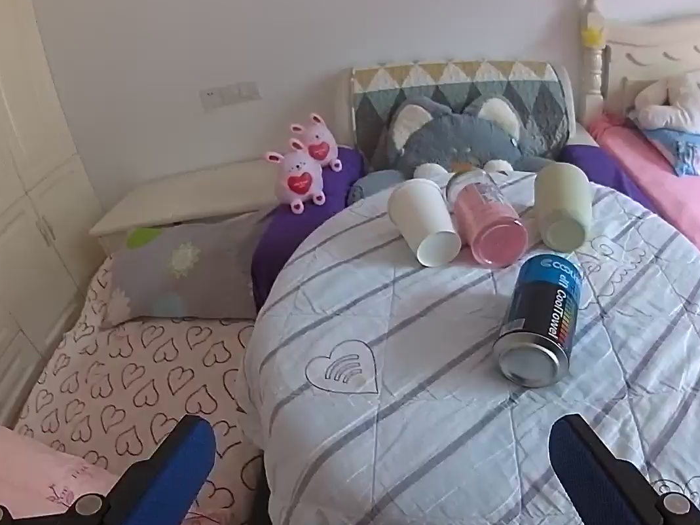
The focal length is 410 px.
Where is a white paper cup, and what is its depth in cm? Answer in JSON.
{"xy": [419, 212], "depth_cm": 44.9}
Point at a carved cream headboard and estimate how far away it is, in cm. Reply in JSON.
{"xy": [626, 58], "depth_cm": 100.6}
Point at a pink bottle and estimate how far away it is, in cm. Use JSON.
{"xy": [492, 226], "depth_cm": 41.6}
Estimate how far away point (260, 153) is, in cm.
149.3
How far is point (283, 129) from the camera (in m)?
1.418
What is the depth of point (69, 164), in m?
1.474
